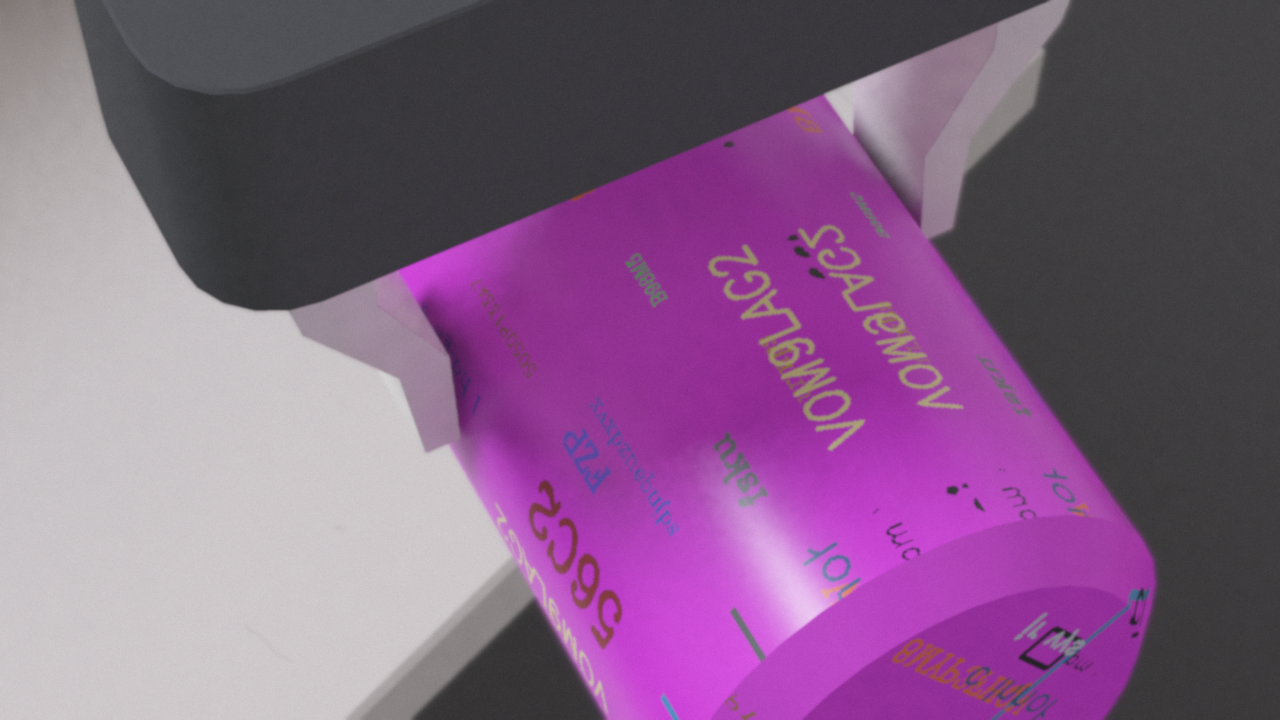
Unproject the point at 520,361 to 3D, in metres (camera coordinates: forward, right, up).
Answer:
(0.446, -0.015, 0.000)

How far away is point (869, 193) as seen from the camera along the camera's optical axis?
1.498 ft

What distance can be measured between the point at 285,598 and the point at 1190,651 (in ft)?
3.445

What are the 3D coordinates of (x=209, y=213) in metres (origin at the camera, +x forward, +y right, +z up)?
(0.388, -0.048, 0.016)

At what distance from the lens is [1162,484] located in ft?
6.132

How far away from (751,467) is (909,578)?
25mm

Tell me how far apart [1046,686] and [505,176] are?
98 millimetres

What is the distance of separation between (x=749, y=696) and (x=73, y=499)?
46.5 cm

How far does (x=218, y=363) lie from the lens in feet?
2.868

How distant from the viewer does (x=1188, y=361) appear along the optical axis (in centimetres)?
190.7

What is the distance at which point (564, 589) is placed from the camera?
44.2cm

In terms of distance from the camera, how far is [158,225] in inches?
16.04

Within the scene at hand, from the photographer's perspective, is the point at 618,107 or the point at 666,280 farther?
the point at 666,280

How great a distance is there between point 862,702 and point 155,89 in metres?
0.114

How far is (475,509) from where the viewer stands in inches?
33.65

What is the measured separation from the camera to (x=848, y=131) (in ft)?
1.555

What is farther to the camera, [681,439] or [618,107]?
[681,439]

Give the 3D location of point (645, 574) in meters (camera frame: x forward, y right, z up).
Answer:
(0.427, 0.001, -0.026)

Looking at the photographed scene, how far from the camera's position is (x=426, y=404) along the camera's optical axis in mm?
451
